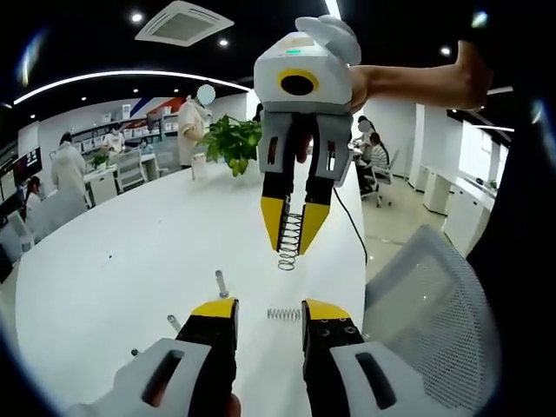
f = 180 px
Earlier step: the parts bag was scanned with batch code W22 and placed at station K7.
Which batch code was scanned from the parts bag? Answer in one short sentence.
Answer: The batch code was W22.
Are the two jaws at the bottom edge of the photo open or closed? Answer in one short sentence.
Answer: The jaws at the bottom are open.
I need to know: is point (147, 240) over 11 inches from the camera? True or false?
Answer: True
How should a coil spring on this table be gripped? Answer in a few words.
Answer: Gently, without crushing the coils.
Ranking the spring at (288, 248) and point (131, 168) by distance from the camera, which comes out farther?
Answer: point (131, 168)
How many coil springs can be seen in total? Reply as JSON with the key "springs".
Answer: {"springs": 2}
